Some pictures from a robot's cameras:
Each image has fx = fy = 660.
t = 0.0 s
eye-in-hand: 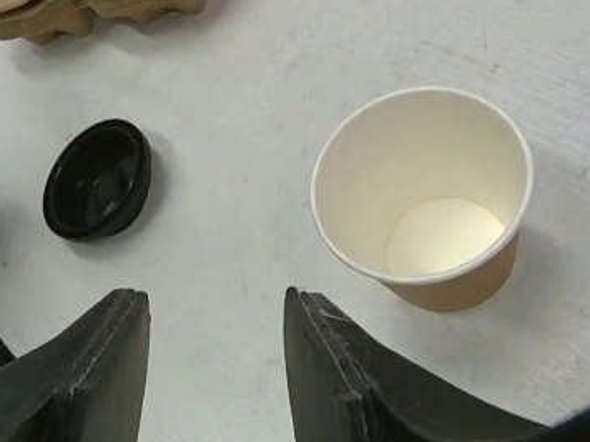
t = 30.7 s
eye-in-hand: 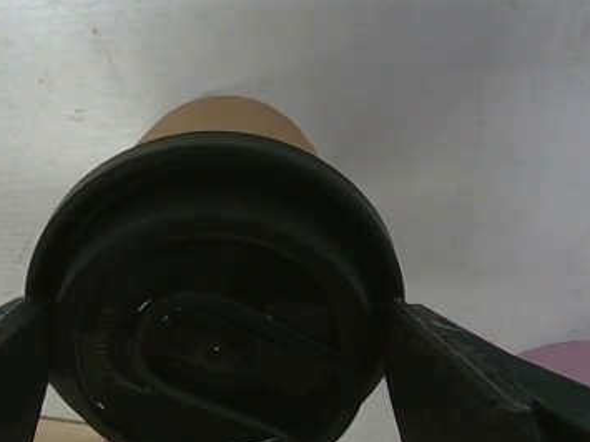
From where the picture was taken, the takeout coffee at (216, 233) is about 12.7cm away.
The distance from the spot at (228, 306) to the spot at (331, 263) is 2.3cm.
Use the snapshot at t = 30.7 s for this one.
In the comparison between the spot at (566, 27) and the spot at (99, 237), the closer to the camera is the spot at (99, 237).
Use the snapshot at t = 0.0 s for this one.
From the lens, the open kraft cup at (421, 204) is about 36.2cm away.
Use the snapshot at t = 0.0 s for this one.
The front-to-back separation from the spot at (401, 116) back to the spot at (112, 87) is 19.0cm.
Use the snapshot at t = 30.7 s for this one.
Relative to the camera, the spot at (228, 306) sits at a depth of 13.6cm.
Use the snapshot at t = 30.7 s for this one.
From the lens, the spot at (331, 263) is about 13.1cm away.
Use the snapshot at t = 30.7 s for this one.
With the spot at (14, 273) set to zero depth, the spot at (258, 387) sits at -10.2cm.
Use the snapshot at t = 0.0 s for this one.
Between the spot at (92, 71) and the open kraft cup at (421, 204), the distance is 28.9cm.
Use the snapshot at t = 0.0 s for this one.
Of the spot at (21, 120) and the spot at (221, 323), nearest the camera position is the spot at (221, 323).
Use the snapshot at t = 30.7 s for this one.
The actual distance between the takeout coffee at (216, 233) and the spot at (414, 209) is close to 13.3cm.
